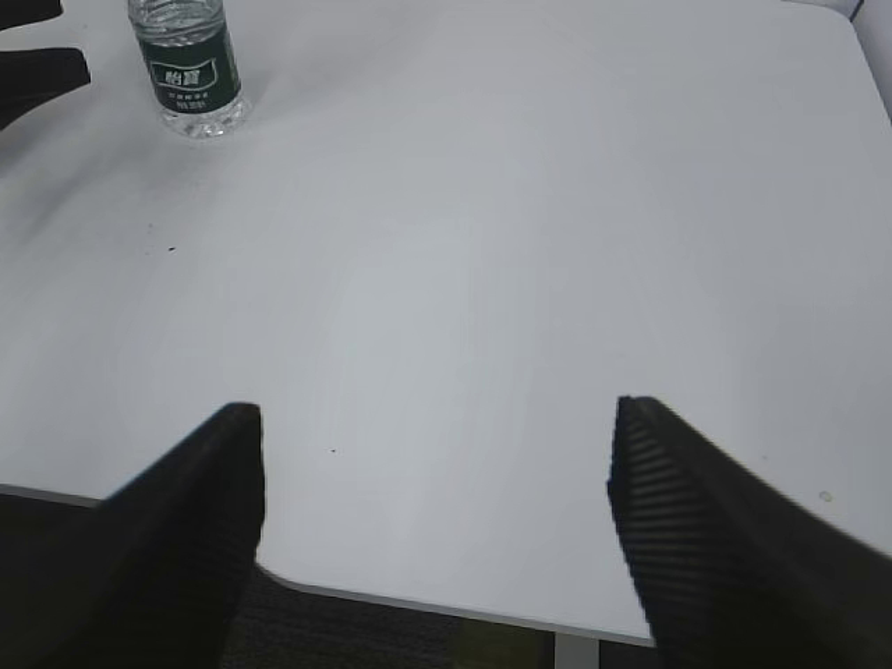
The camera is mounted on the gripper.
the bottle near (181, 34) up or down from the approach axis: up
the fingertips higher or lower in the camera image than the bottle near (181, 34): lower
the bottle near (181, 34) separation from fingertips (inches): 16.0
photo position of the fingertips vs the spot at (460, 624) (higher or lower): higher
